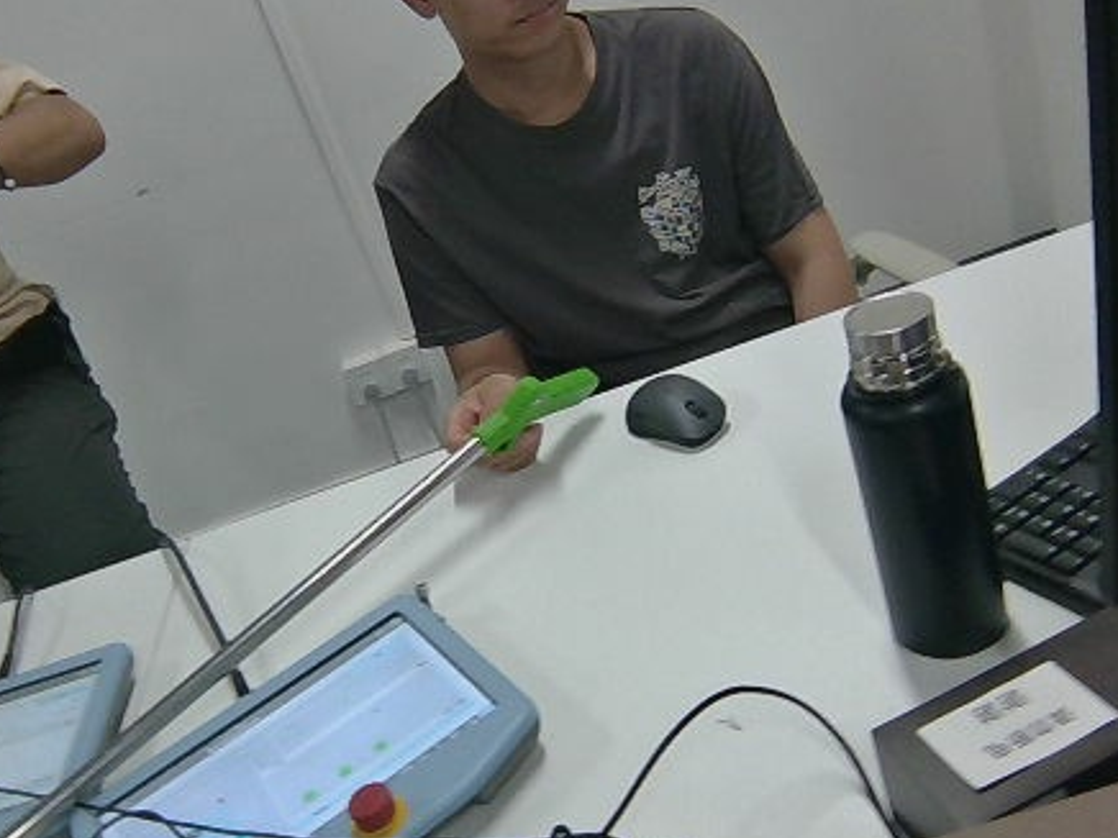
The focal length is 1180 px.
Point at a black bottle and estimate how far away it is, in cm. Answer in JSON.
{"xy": [911, 421], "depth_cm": 63.1}
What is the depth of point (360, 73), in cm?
220.6
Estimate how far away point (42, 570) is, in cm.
150.1
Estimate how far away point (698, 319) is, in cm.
137.5
